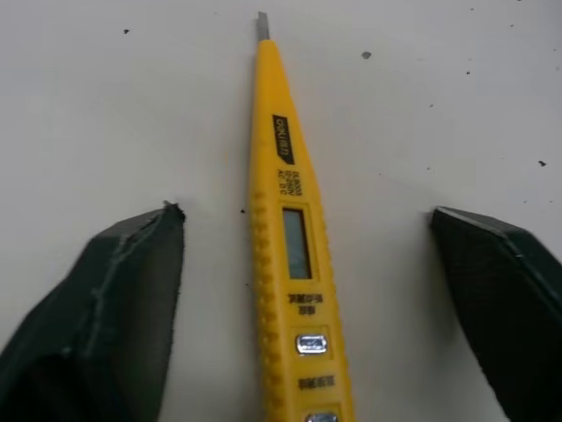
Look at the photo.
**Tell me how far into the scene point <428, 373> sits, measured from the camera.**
I'd say 8.7 cm.

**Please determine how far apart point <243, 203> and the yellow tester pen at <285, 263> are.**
It's about 2.3 cm.

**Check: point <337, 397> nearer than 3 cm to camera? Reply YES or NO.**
NO

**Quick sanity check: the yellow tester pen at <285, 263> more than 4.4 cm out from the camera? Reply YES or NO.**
YES

